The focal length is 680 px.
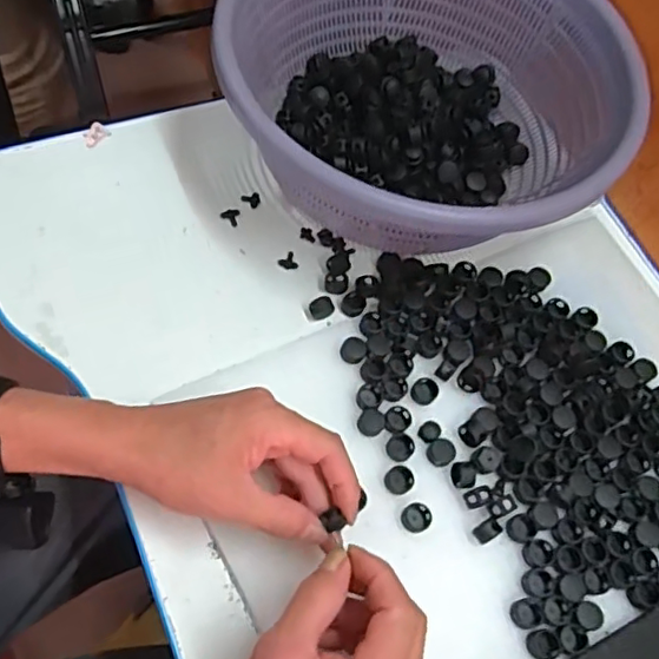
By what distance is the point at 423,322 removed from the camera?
1.607ft

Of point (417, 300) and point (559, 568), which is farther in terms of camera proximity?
point (417, 300)

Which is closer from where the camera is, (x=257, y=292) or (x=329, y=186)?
(x=329, y=186)

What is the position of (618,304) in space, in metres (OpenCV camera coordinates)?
(0.209, -0.017, 0.527)

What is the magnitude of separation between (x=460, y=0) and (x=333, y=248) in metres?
0.244

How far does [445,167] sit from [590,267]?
5.23 inches

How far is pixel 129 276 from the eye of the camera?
0.483 meters

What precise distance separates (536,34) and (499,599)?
0.431m

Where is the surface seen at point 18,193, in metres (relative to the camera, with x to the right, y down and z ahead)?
(-0.235, -0.102, 0.500)

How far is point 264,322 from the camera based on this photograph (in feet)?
1.588

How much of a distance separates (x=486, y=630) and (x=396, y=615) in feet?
0.356

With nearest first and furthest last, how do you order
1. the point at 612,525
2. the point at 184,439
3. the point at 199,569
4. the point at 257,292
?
1. the point at 184,439
2. the point at 199,569
3. the point at 612,525
4. the point at 257,292

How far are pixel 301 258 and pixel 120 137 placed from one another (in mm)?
181

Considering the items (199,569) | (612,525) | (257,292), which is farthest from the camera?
(257,292)

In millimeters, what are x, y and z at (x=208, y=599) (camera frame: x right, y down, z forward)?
(-72, 160, 390)

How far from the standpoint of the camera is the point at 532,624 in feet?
1.329

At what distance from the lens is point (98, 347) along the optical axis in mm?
452

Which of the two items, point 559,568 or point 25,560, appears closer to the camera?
point 559,568

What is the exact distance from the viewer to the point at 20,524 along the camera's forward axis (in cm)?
37.6

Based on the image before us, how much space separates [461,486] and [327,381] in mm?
109

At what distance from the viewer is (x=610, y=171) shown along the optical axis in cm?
45.0

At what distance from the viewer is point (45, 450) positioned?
0.353 meters

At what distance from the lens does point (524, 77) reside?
0.599 meters
